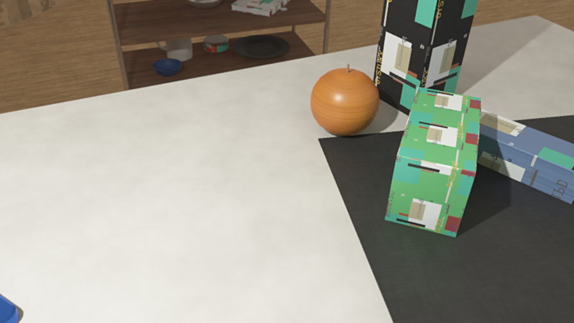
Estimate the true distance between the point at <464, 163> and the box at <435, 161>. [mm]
approx 23 millimetres
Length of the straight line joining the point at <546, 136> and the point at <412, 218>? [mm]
184 millimetres or so.
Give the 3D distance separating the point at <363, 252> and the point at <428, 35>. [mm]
About 258 millimetres, straight-line.
